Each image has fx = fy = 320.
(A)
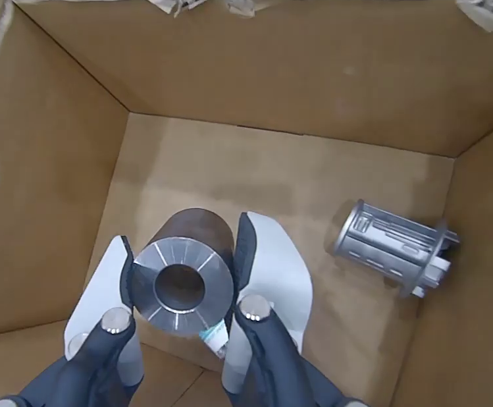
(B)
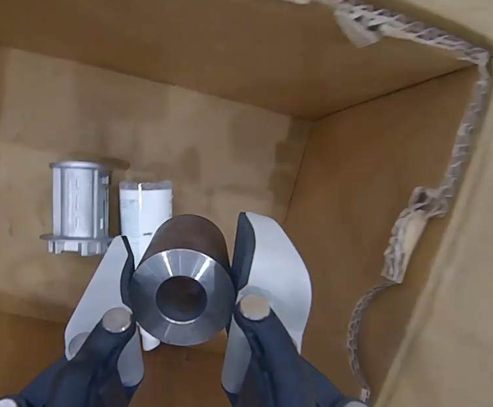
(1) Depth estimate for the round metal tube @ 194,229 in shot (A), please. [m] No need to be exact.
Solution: 0.11
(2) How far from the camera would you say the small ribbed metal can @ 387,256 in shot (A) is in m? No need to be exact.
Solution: 0.22
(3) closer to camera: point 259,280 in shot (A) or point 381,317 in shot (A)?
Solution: point 259,280 in shot (A)
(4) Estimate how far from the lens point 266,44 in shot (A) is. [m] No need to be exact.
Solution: 0.18
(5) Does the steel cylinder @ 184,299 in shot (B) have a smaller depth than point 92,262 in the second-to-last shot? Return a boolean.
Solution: True
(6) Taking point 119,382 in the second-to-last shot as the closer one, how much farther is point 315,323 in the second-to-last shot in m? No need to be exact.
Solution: 0.18
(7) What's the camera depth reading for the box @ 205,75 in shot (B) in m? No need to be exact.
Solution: 0.21
